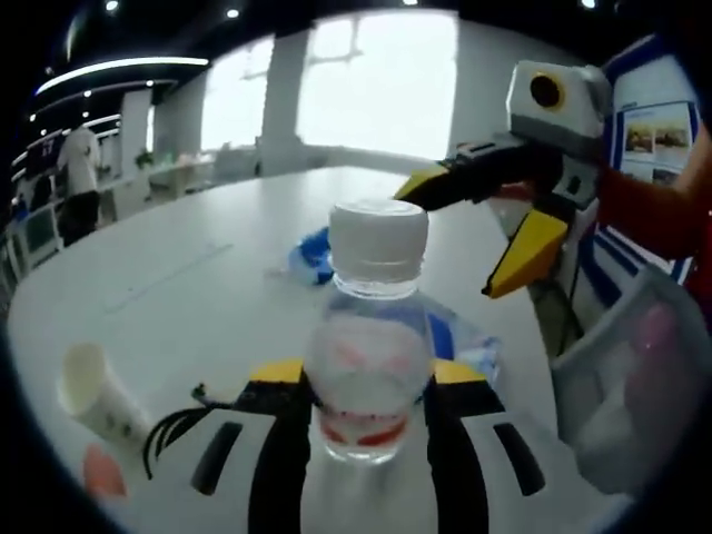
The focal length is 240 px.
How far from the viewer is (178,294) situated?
0.261 meters

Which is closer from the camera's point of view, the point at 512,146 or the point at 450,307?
the point at 512,146

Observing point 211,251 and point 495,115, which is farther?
point 495,115

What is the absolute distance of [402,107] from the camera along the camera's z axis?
6.392ft

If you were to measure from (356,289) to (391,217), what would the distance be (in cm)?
2.5

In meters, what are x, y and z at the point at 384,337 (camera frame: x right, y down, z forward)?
(0.006, 0.024, 0.072)

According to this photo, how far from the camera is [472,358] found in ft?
0.713

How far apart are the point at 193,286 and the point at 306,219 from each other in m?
0.349

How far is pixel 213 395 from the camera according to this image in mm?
154

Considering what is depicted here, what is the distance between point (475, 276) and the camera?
0.408 metres

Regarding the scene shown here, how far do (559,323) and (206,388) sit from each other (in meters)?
2.269

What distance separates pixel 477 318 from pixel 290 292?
0.262 m

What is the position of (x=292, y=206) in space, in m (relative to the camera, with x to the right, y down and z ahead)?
(-0.224, -0.169, 0.686)

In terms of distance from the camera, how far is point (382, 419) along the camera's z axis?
0.252 feet

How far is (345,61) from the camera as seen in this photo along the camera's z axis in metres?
1.913

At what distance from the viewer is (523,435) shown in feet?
0.149

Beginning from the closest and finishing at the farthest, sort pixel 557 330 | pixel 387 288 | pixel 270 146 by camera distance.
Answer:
pixel 387 288
pixel 270 146
pixel 557 330

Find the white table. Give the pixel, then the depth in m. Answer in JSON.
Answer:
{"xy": [223, 278], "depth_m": 0.313}
